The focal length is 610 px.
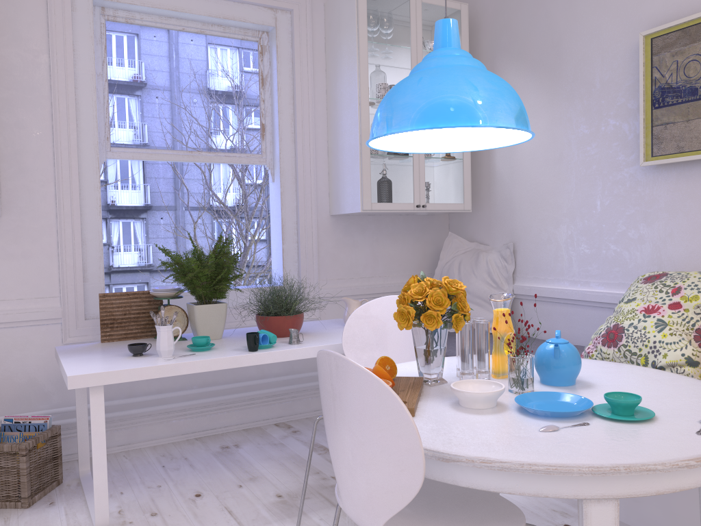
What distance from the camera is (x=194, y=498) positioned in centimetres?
258

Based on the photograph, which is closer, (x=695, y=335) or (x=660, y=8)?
(x=695, y=335)

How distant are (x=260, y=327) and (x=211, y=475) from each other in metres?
0.72

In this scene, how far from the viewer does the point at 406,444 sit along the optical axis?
121cm

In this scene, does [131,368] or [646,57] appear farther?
[646,57]

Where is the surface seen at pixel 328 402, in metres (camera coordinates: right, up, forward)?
(-0.05, -0.32, 1.38)

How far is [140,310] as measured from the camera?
2.98m

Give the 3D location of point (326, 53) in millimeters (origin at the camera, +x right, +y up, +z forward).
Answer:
(-151, 1301, 3775)

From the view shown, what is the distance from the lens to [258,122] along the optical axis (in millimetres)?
3734

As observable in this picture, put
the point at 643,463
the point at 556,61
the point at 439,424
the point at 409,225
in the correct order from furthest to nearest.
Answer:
the point at 409,225
the point at 556,61
the point at 439,424
the point at 643,463

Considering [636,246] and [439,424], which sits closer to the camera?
[439,424]

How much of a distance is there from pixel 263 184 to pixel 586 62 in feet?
8.28

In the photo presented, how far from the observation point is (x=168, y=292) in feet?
9.45

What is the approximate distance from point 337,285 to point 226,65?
150cm

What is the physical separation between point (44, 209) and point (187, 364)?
4.22ft

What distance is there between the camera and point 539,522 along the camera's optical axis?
229 centimetres

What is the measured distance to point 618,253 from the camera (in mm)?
3098

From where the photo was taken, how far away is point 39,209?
119 inches

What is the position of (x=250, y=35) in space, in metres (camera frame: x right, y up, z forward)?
(-0.60, 1.38, 3.68)

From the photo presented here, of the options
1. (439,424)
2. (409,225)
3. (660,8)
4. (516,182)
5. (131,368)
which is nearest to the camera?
(439,424)

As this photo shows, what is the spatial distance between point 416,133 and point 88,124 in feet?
6.03

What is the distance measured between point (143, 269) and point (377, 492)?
18.7ft

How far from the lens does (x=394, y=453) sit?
1.23m
